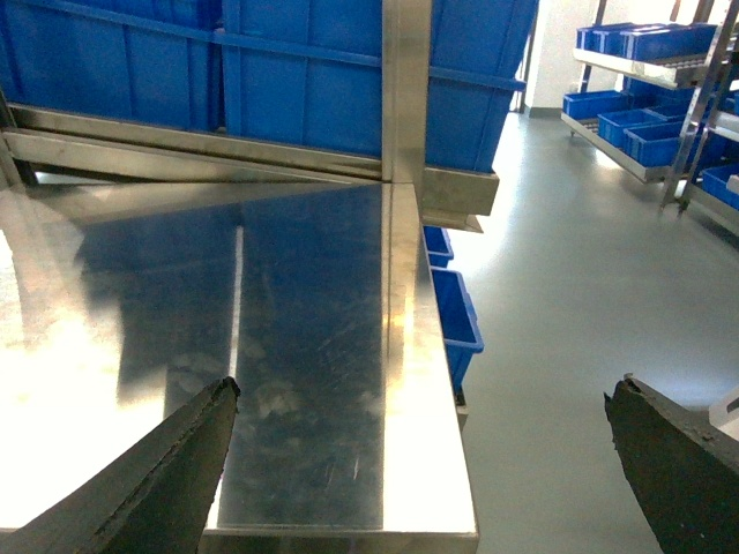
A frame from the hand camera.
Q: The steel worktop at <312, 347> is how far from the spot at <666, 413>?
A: Somewhere around 30.5 centimetres.
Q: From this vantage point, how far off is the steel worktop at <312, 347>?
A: The camera is 36.9 centimetres from the steel worktop at <312, 347>.
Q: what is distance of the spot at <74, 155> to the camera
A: Looks like 70.6 centimetres.
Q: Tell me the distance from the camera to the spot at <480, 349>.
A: Roughly 101.9 centimetres.
